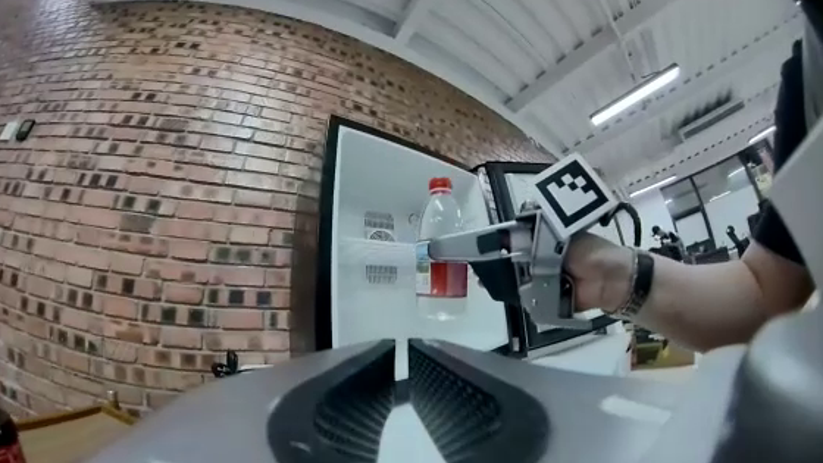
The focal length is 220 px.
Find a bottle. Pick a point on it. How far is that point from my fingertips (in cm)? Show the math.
Where the fingertips would meet: at (412, 332), depth ≈ 11.0 cm
Bottle: at (440, 282), depth ≈ 23.8 cm
Forward = object depth - fingertip depth = 23.8 - 11.0 = 12.8 cm
Right of the fingertips ≈ 3.9 cm
Down from the fingertips ≈ 0.4 cm
Total distance = sqrt(forward^2 + right^2 + down^2) = sqrt(12.8^2 + 3.9^2 + 0.4^2) = 13.4 cm
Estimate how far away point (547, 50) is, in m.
1.51
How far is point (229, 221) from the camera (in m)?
0.56
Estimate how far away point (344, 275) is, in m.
0.50
